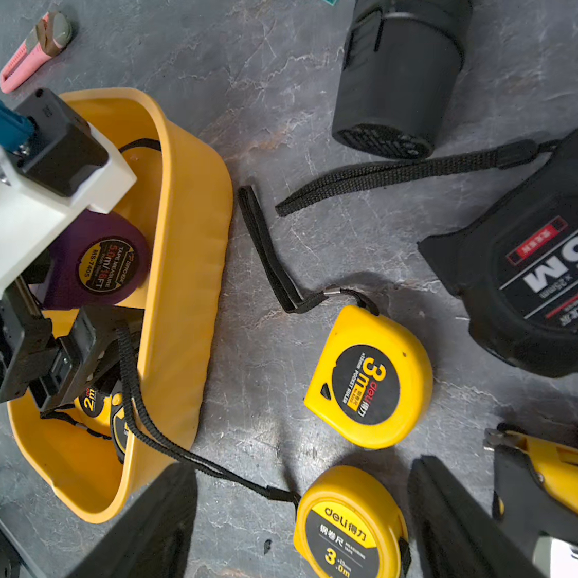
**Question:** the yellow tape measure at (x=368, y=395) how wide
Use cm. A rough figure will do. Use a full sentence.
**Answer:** Side to side, the width of the yellow tape measure at (x=368, y=395) is about 6 cm.

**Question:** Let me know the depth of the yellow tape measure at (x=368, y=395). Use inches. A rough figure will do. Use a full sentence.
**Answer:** Measured from the camera, the yellow tape measure at (x=368, y=395) is 6 in away.

